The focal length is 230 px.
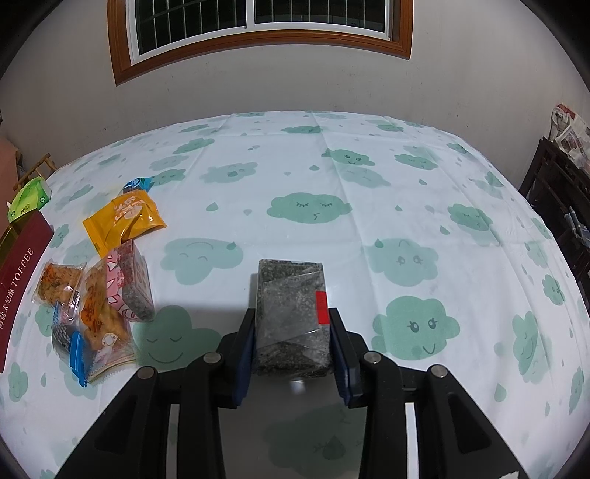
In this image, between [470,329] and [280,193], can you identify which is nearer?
[470,329]

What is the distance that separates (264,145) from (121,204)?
20.5cm

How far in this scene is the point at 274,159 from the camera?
0.854ft

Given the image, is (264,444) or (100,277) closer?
(264,444)

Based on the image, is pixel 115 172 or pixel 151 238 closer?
pixel 151 238

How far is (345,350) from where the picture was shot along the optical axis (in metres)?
0.078

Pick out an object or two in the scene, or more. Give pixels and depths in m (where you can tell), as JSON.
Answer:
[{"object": "orange pouch", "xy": [123, 220], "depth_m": 0.159}, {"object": "counter", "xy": [368, 177], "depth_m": 0.233}, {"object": "dark seaweed block", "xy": [291, 313], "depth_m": 0.102}, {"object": "loose snacks", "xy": [96, 294]}, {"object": "small blue wrapper", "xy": [138, 182], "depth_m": 0.209}]

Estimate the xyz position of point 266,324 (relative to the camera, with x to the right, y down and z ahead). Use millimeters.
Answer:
(-11, 32, 99)

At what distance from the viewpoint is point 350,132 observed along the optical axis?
332 millimetres

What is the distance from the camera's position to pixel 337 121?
0.377 m

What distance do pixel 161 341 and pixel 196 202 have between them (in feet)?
0.456

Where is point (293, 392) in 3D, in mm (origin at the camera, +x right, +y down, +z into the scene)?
(2, 72, 103)

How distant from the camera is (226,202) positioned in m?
0.204

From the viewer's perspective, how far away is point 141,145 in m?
0.359

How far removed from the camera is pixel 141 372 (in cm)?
5.8

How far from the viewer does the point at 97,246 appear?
6.00 inches

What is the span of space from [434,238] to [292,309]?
15.0cm

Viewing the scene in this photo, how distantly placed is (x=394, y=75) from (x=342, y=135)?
93.8 centimetres
